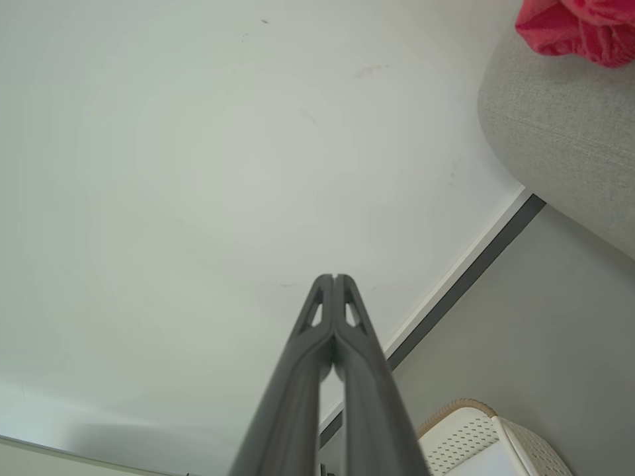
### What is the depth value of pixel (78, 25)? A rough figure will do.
Maybe 0.47 m.

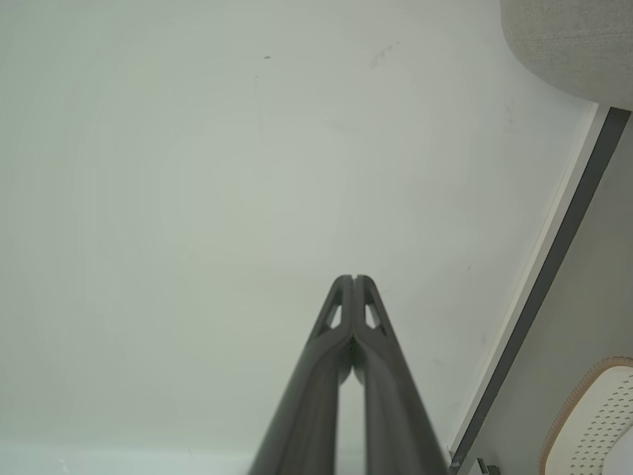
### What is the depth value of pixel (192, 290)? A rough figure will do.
Maybe 0.70 m.

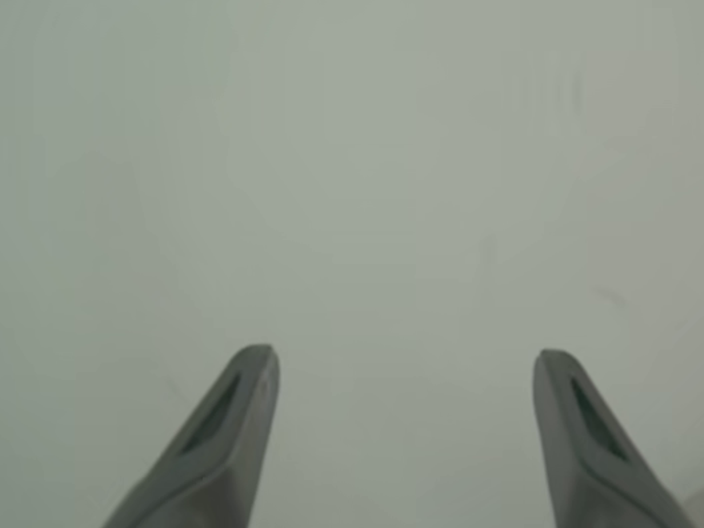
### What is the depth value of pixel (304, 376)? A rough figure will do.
Maybe 0.63 m.

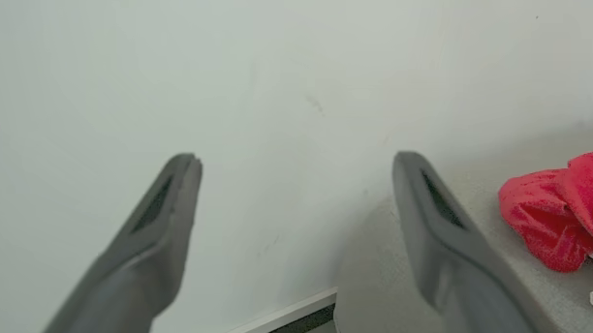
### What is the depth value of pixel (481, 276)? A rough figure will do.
Maybe 0.07 m.

